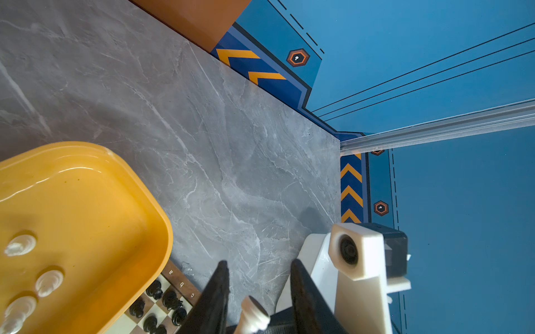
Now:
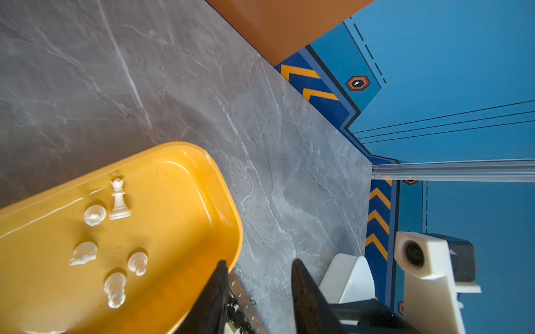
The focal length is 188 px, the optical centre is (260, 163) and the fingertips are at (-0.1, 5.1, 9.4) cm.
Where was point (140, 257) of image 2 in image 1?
[51, 276]
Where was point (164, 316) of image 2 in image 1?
[86, 332]
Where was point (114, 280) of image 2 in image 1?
[16, 307]
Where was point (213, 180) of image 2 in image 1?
[129, 180]
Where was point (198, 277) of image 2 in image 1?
[130, 286]
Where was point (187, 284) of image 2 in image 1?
[116, 296]
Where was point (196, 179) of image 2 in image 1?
[118, 182]
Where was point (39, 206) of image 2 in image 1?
out of view
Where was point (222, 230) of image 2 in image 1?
[155, 232]
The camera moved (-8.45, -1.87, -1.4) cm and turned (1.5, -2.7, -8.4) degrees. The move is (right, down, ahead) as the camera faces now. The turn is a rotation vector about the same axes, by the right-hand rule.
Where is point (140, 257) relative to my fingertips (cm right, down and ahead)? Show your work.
Match in image 1: (51, 276)
Lens distortion: small
With the camera's turn undone = (51, 276) rotated by (-1.5, 2.7, 8.4) degrees = (53, 247)
Parallax in x = 53 − 140 = -87 px
Pixels from centre = 53 − 260 = -207 px
Depth = (focal length × move right − pixels from centre × move ahead) / parallax = (188 × (-8.45) − (-207) × (-1.4)) / (-87) = (-1588.6 − 289.8) / (-87) = -1878.4 / (-87) = 21.6 cm
Right of the camera ≈ -13.9 cm
Down from the camera ≈ 10.1 cm
From the fingertips = (right, down, depth) − fingertips = (-13.9, 10.1, 21.6) − (-0.1, 5.1, 9.4) = (-13.8, 5.0, 12.2) cm
Would closing now pinch that exact spot? no
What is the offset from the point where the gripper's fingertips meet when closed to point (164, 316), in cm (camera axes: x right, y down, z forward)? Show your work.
Match in image 1: (86, 332)
Lens distortion: small
With the camera's turn undone = (86, 332) rotated by (-1.5, 2.7, 8.4) degrees = (76, 307)
Parallax in x = 76 − 164 = -88 px
Pixels from centre = 76 − 260 = -184 px
Depth = (focal length × move right − pixels from centre × move ahead) / parallax = (188 × (-8.45) − (-184) × (-1.4)) / (-88) = (-1588.6 − 257.6) / (-88) = -1846.2 / (-88) = 21.0 cm
Right of the camera ≈ -10.7 cm
Down from the camera ≈ 16.0 cm
From the fingertips = (right, down, depth) − fingertips = (-10.7, 16.0, 21.0) − (-0.1, 5.1, 9.4) = (-10.6, 10.9, 11.6) cm
Would closing now pinch that exact spot? no
